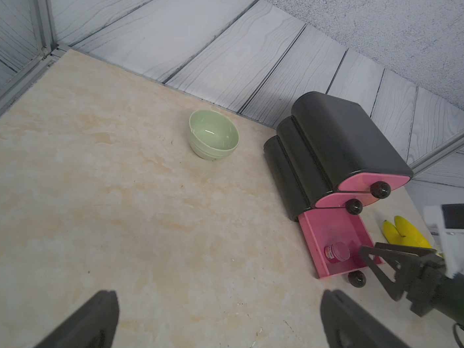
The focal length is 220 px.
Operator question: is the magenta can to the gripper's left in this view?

no

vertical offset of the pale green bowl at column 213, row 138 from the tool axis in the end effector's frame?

3.1 inches down

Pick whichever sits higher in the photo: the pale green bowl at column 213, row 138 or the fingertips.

the pale green bowl at column 213, row 138

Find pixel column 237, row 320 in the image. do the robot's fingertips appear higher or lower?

higher

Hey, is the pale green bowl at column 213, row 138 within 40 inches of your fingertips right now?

yes

